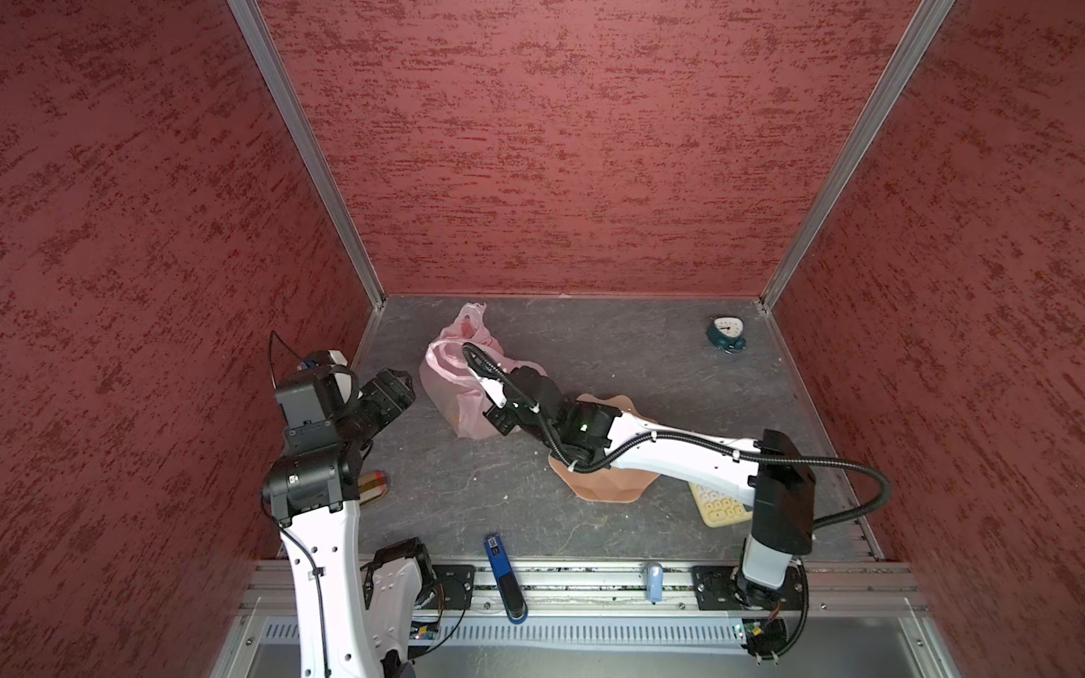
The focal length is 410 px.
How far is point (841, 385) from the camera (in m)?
0.967
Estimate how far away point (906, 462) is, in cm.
78.9
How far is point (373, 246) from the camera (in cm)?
113.4
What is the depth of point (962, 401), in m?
0.681
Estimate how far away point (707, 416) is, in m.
0.995
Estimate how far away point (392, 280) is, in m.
1.230
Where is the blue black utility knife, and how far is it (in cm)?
(513, 604), 70.0 cm
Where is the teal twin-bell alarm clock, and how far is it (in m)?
(726, 333), 1.108 m
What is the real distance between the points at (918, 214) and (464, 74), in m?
0.900
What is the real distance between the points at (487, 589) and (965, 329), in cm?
94.2
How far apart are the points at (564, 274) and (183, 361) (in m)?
0.855
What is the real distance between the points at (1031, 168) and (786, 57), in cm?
42.3
